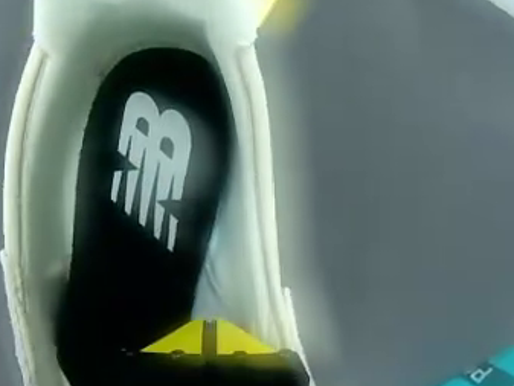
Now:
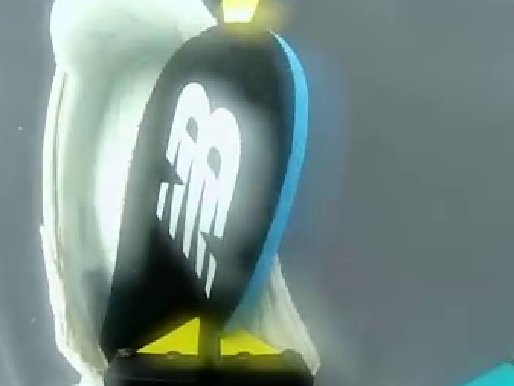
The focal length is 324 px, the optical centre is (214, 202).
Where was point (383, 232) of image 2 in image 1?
[364, 250]
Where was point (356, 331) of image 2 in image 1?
[324, 345]
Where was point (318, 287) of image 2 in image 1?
[293, 300]
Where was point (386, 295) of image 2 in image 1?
[358, 311]
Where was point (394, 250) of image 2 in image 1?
[372, 269]
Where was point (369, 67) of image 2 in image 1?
[377, 81]
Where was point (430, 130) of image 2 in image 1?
[424, 153]
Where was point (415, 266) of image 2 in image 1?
[389, 285]
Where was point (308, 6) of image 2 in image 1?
[326, 5]
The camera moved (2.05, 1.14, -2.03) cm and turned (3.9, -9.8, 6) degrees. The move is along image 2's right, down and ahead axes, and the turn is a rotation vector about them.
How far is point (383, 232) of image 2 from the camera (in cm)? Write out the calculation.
In image 1: (364, 250)
Lens distortion: too large to triangulate
Estimated depth: about 18.8 cm
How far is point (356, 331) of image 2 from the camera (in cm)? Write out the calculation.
In image 1: (324, 345)
Lens distortion: too large to triangulate
Estimated depth: about 19.5 cm
